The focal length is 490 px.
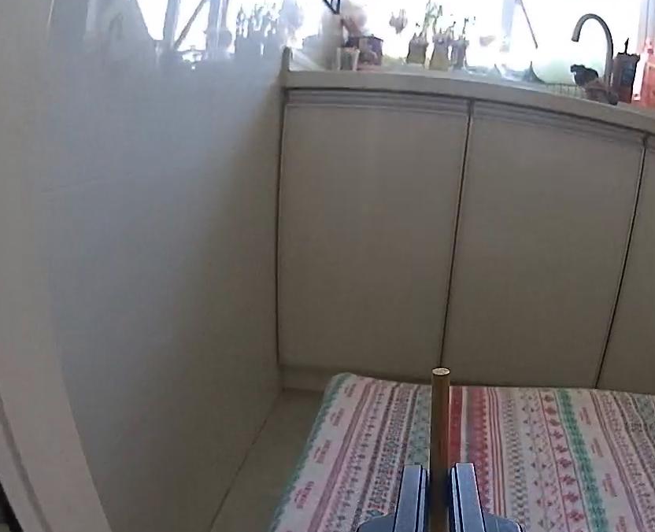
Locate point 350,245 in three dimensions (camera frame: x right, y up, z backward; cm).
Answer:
(5.1, 4.7, -109.9)

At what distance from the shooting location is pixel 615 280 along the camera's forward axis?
0.984m

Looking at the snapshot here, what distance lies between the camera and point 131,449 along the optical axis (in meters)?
0.548

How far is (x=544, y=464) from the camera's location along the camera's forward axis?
0.457m

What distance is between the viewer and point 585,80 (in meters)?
1.241

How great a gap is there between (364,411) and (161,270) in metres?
0.329

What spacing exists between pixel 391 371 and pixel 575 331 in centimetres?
46.0

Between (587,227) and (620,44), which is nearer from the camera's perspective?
(587,227)

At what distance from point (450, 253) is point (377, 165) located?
255mm

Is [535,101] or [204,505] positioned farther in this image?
[535,101]

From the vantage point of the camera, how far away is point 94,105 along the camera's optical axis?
1.466 ft

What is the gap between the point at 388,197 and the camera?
1057 millimetres

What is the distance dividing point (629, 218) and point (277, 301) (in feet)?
2.783

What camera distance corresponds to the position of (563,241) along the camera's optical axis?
99.3cm

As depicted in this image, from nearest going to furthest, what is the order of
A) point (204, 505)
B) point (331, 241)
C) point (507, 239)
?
point (204, 505) < point (507, 239) < point (331, 241)

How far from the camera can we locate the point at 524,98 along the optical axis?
93.4cm

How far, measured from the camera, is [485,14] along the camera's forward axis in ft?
4.882

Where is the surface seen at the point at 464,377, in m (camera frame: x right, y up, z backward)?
(0.331, -0.269, -1.122)

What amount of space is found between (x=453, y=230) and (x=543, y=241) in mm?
203

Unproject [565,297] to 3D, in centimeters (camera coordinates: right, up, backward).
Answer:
(54.3, -6.1, -102.0)

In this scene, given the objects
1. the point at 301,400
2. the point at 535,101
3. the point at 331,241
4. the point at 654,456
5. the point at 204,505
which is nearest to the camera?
the point at 654,456

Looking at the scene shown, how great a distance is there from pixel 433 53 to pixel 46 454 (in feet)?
5.209

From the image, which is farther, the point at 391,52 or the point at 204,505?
the point at 391,52
